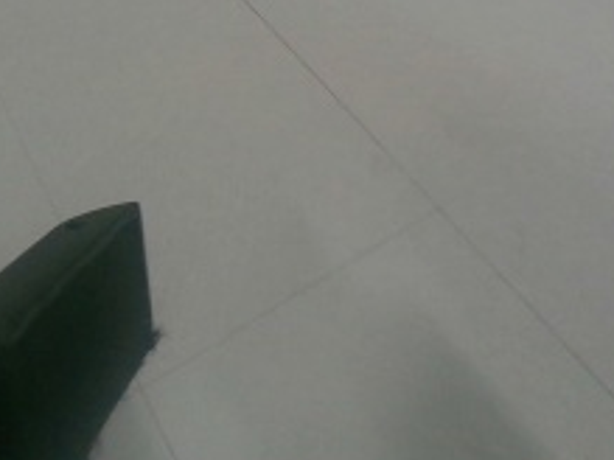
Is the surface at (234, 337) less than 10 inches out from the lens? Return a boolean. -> true
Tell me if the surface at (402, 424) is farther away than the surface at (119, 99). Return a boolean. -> false
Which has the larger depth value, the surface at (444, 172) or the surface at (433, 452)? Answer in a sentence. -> My answer is the surface at (444, 172).
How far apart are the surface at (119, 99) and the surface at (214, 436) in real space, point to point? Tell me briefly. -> ~4.6 inches
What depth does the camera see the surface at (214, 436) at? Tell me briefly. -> Somewhere near 5.8 inches.
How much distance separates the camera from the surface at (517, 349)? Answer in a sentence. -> It's 6.0 inches away.
